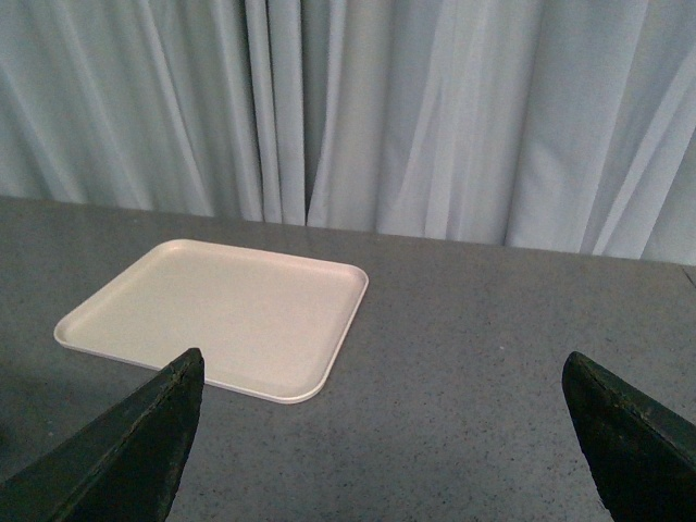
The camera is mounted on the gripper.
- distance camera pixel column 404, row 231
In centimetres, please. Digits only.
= 64.8
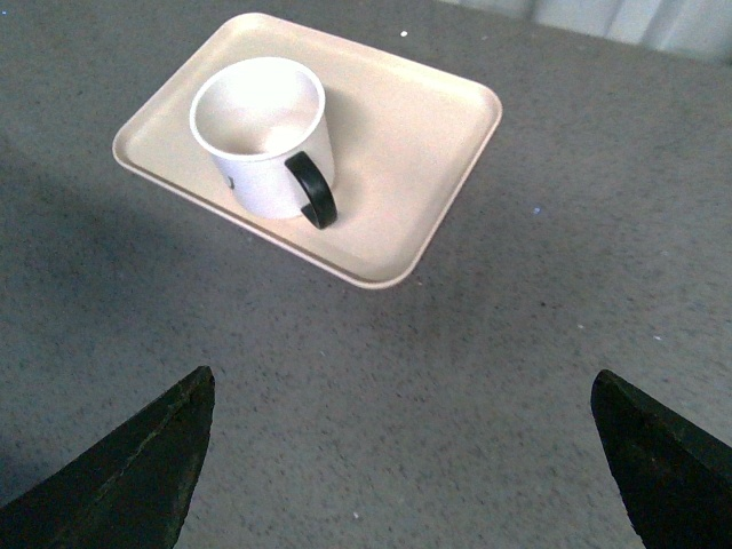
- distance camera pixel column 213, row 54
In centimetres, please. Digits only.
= 46.8
